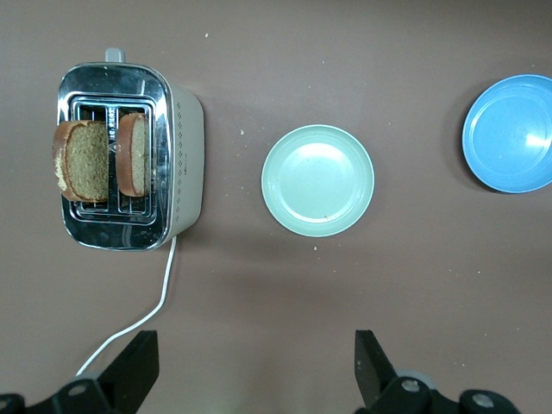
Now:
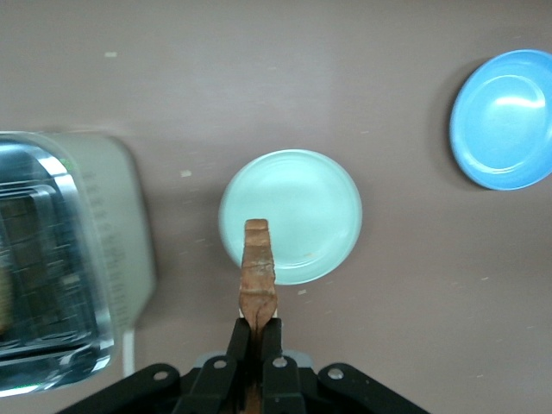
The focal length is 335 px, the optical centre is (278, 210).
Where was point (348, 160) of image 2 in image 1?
[370, 144]
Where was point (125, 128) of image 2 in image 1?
[203, 90]
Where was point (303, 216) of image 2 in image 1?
[326, 182]
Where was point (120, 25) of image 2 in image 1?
[215, 15]
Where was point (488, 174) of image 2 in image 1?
[492, 177]
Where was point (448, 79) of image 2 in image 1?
[465, 91]
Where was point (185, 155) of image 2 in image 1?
[242, 118]
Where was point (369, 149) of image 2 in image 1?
[390, 138]
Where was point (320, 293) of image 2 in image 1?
[329, 253]
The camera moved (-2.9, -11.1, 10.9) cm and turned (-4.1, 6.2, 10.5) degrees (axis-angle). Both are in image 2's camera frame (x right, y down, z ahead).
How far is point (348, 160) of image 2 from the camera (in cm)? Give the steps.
Match in image 1: (370, 144)
Lens distortion: small
With the camera's turn undone = (370, 144) rotated by (4.1, -6.2, -10.5) degrees = (318, 108)
Disparity in y = 108 - 160 = -52 px
Pixels from centre = 108 - 210 = -102 px
Depth = (focal length × move down - pixels from centre × move ahead) / disparity = (335 × (-11.1) - (-102) × 10.9) / (-52) = (-3718.5 - (-1111.8)) / (-52) = -2606.7 / (-52) = 50.1 cm
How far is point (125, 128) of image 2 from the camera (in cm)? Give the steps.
Match in image 1: (203, 90)
Lens distortion: small
With the camera's turn undone = (203, 90) rotated by (4.1, -6.2, -10.5) degrees = (137, 78)
Disparity in y = 78 - 128 = -50 px
Pixels from centre = 78 - 210 = -132 px
Depth = (focal length × move down - pixels from centre × move ahead) / disparity = (335 × (-11.1) - (-132) × 10.9) / (-50) = (-3718.5 - (-1438.8)) / (-50) = -2279.7 / (-50) = 45.6 cm
